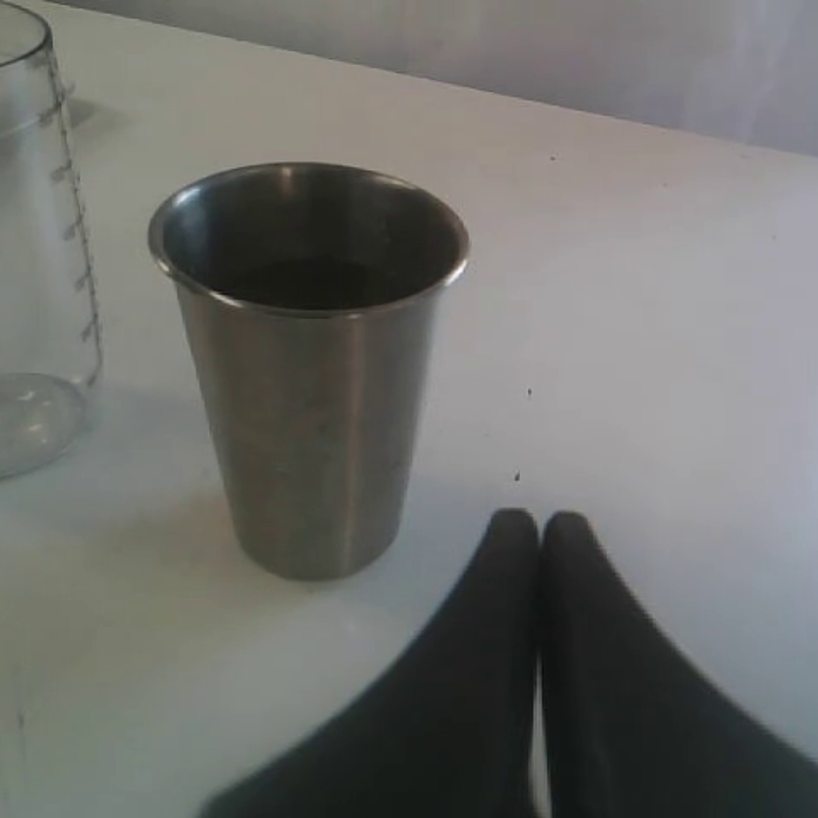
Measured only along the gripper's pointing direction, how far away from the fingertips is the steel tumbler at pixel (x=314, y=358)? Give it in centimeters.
11cm
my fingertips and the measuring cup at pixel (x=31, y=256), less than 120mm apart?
no
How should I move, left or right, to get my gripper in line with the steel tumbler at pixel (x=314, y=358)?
left
